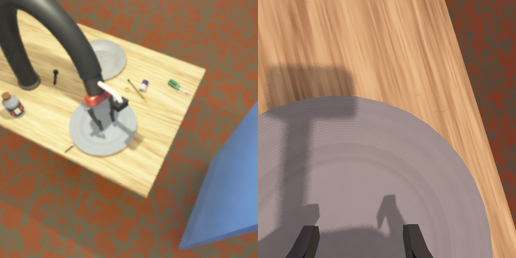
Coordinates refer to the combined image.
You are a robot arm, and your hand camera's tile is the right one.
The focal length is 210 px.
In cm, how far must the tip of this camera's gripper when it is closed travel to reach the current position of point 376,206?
4.6

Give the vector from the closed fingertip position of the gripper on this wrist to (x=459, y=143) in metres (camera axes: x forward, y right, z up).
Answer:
(0.085, 0.087, 0.049)

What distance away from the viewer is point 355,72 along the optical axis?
0.188 meters

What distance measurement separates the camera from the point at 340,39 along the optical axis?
0.187 meters

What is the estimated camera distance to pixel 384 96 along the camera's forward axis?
0.194 metres

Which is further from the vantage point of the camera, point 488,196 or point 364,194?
point 488,196

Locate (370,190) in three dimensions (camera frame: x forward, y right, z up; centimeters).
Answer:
(17.4, -1.4, -5.1)

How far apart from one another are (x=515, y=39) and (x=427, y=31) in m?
1.589

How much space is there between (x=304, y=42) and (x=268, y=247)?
6.40 inches

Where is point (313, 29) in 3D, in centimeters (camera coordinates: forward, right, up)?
(18.1, -6.5, 8.7)

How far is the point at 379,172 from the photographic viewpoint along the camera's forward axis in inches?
7.03

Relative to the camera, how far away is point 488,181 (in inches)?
8.59

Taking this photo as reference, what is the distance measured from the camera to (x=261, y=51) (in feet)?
0.538

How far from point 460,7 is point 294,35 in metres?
1.481

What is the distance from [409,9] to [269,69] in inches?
5.81

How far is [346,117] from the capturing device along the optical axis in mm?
167

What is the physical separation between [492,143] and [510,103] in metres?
0.301

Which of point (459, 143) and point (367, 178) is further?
point (459, 143)

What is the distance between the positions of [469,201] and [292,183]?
151mm

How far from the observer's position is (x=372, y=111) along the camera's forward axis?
174mm

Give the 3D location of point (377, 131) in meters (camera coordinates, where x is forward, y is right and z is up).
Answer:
(0.175, -0.008, -0.002)

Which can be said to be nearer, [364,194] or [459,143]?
[364,194]

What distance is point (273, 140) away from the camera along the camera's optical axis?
0.148 meters
